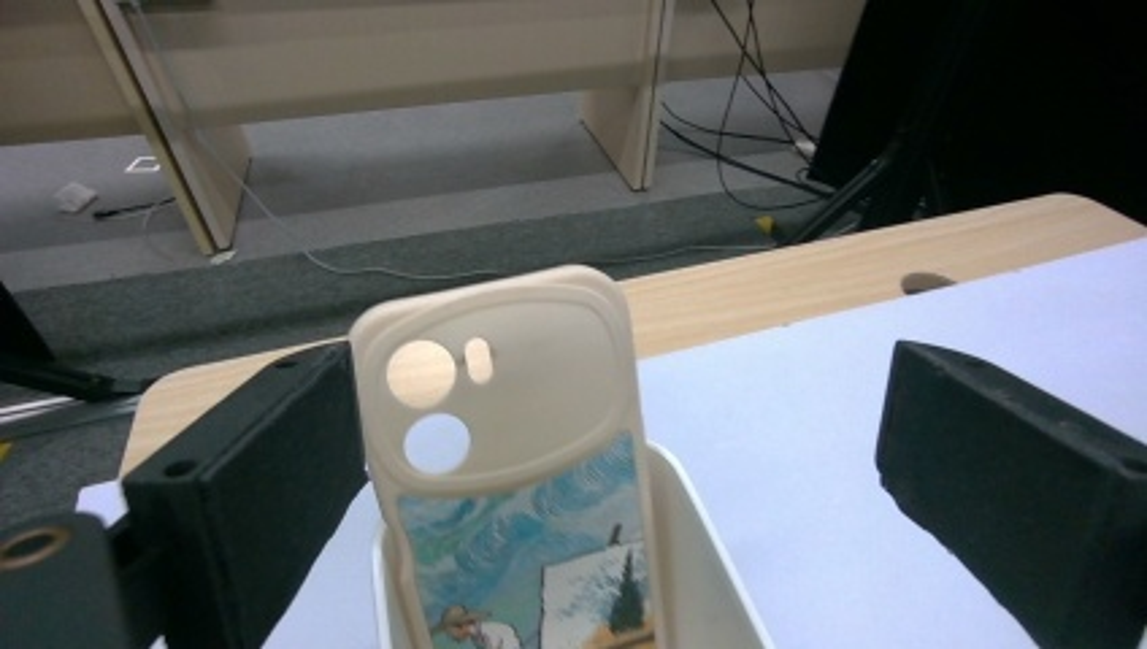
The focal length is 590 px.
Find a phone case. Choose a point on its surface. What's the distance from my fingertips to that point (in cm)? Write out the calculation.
Where the fingertips would meet: at (622, 363), depth ≈ 11.4 cm
Phone case: at (496, 369), depth ≈ 16.6 cm
Ahead = object depth - fingertip depth = 16.6 - 11.4 = 5.2 cm
Right of the fingertips ≈ -3.1 cm
Down from the fingertips ≈ 0.5 cm
Distance = sqrt(ahead^2 + right^2 + down^2) = sqrt(5.2^2 + (-3.1)^2 + 0.5^2) = 6.1 cm
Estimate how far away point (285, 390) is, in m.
0.077
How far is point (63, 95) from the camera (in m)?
1.248
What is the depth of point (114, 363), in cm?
126.5
